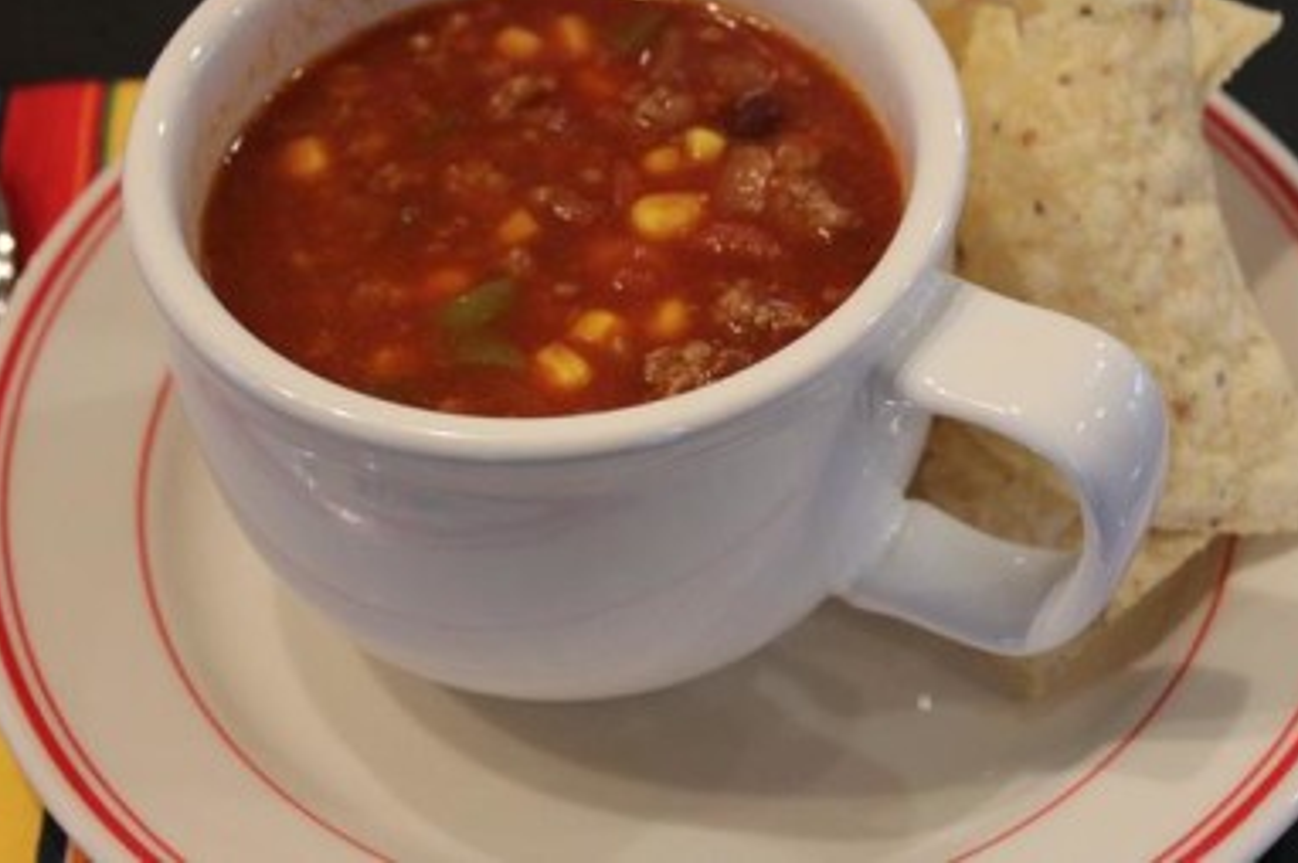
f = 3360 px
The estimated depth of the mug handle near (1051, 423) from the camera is 16.3 inches.
